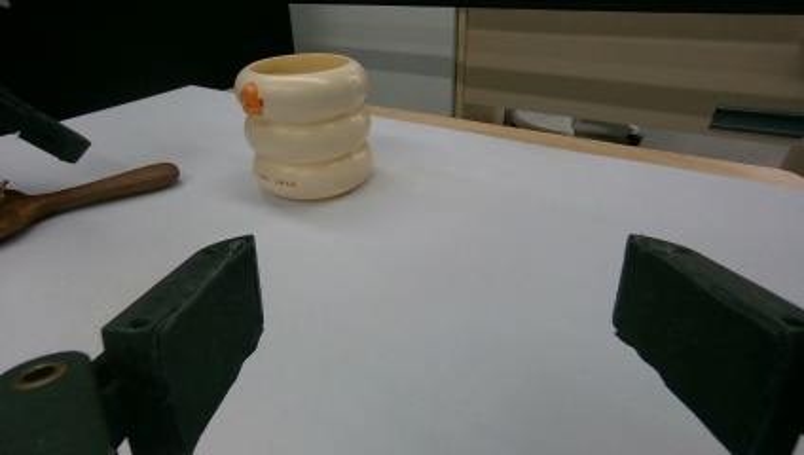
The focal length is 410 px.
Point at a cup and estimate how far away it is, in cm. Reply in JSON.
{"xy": [300, 90], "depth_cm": 28.7}
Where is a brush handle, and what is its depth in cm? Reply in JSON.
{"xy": [152, 177], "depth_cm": 35.3}
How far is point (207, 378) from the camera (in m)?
0.072
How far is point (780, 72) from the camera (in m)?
1.064
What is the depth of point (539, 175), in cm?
36.7
